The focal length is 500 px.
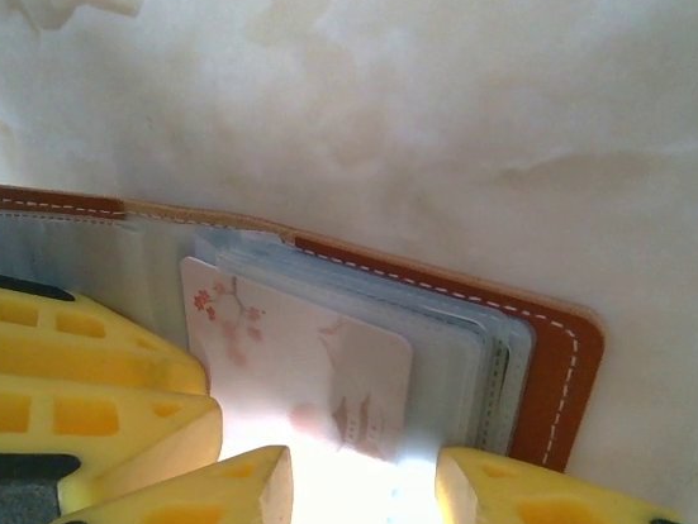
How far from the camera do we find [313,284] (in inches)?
3.61

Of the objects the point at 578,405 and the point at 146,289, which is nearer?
the point at 578,405

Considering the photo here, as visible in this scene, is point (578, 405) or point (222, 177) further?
point (222, 177)

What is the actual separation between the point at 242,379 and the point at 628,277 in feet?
0.255

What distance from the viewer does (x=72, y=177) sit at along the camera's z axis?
0.134m

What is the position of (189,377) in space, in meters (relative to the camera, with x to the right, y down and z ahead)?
(-0.036, 0.026, 0.112)

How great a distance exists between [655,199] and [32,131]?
0.146 m

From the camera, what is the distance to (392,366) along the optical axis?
88 mm

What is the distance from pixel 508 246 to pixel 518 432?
3.3 centimetres

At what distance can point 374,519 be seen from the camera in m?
0.103

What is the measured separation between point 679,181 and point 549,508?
1.90 inches

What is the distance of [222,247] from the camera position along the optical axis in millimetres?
102

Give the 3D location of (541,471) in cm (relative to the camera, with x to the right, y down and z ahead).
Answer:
(3.0, 3.3, 7.5)

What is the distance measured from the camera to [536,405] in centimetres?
8.2

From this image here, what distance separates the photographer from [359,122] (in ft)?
0.280

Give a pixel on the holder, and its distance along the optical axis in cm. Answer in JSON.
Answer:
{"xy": [558, 351], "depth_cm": 7.8}

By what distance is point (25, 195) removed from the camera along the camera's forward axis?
0.122m

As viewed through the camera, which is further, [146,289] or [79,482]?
[146,289]
